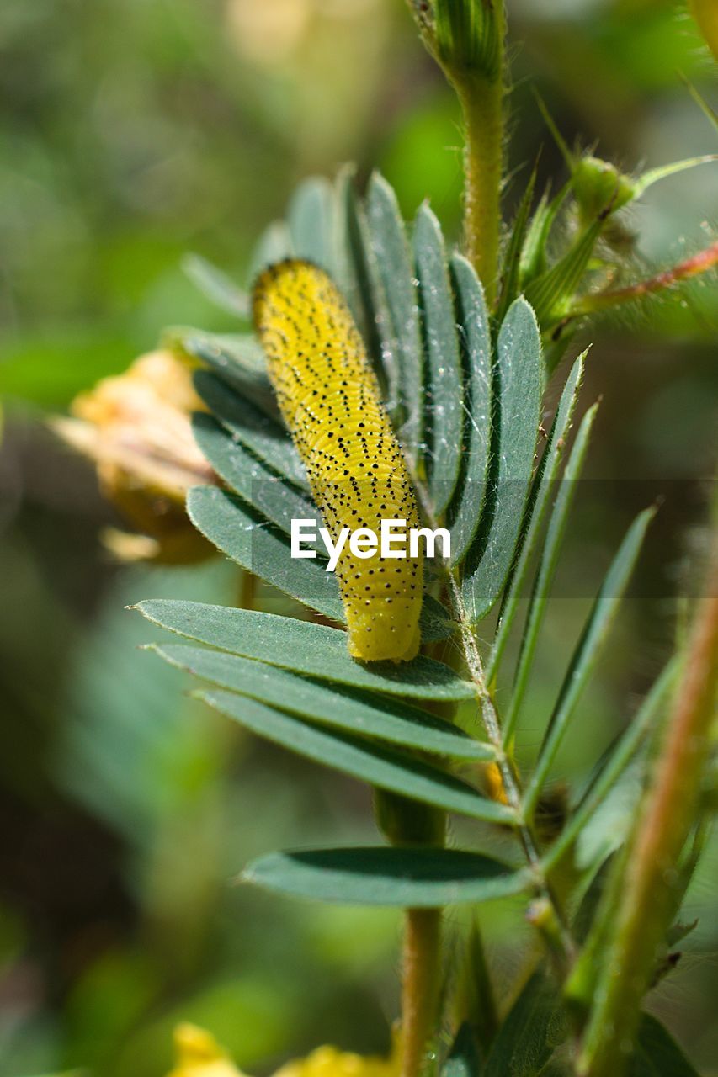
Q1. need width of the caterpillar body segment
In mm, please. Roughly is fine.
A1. 5 mm

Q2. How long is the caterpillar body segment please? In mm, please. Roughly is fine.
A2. 23 mm

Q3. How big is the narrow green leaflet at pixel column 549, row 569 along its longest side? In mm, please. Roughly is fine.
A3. 16 mm

